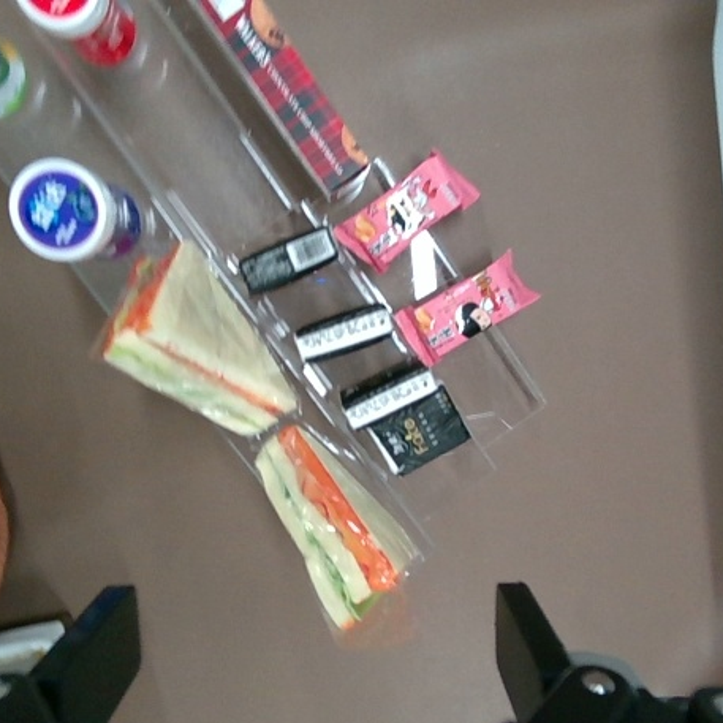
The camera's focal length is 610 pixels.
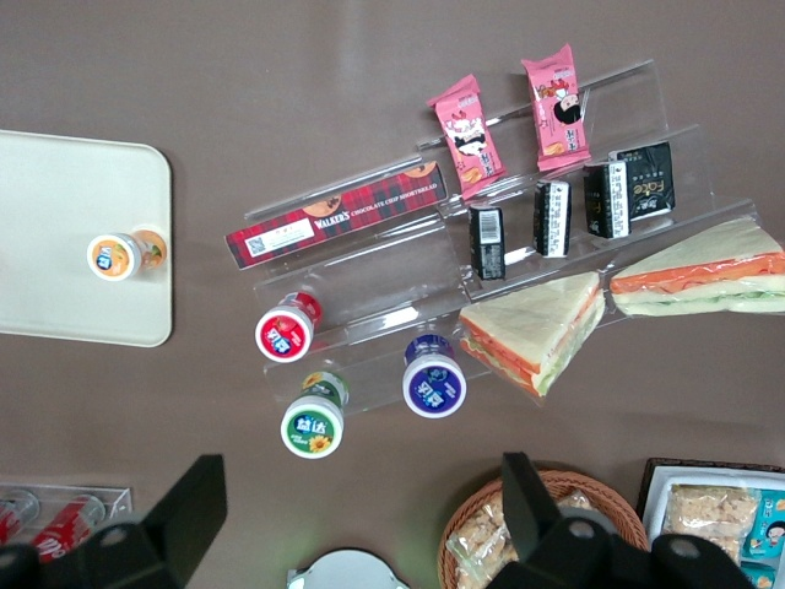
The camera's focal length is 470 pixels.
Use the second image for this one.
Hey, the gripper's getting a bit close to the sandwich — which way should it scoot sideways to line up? Right.
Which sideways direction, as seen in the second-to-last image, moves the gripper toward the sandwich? Left.
